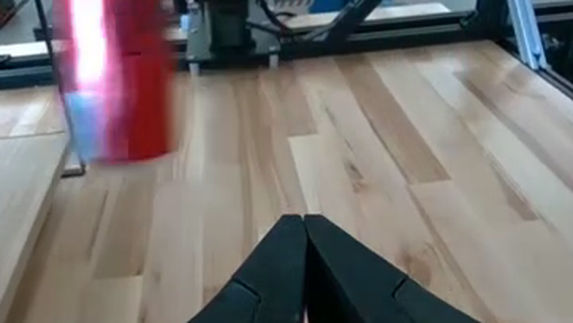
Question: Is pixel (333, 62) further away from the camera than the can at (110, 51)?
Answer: Yep

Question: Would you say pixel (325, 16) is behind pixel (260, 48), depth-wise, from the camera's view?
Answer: Yep

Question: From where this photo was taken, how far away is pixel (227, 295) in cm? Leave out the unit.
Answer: 7.0

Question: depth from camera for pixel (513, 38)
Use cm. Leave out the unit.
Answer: 70.8

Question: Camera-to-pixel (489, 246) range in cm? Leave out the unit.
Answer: 39.1

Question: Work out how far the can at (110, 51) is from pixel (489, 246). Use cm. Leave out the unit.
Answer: 30.0

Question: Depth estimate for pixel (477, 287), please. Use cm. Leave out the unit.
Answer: 35.9

